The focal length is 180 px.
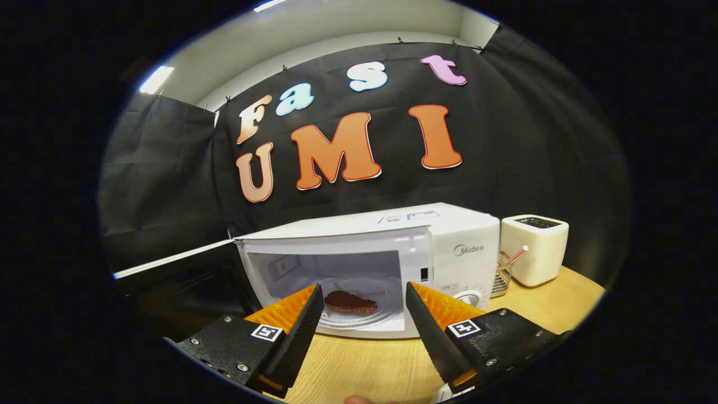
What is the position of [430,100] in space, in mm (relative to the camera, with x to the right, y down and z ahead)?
(285, -494, 577)

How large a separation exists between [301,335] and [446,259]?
15.7 cm

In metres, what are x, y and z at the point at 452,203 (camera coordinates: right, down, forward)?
(0.336, -0.010, 0.599)

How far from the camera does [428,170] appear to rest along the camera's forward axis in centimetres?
60.7

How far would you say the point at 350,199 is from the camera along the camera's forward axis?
0.68 metres

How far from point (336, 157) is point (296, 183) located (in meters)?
0.21

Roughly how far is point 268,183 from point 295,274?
0.52 meters

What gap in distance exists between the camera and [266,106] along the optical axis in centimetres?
74.6

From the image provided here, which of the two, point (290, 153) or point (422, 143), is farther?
point (290, 153)

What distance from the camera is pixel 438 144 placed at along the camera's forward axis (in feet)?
1.93

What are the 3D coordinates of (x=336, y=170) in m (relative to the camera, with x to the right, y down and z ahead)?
(-0.096, -0.155, 0.675)

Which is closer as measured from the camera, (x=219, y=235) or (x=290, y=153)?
(x=290, y=153)

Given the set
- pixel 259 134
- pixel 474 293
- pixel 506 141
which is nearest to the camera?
pixel 474 293

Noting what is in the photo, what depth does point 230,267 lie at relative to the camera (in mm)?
256

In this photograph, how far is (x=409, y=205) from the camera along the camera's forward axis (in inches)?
24.87

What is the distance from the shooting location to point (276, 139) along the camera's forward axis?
2.406 ft

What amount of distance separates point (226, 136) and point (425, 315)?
1.30m

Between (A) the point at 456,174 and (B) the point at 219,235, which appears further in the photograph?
(B) the point at 219,235

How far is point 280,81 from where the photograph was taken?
2.401 ft

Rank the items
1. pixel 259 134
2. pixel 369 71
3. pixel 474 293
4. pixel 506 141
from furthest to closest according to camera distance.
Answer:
pixel 259 134 → pixel 369 71 → pixel 506 141 → pixel 474 293

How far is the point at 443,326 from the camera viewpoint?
73 mm

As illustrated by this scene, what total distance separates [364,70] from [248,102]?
0.74 metres

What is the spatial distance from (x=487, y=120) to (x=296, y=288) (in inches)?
38.43
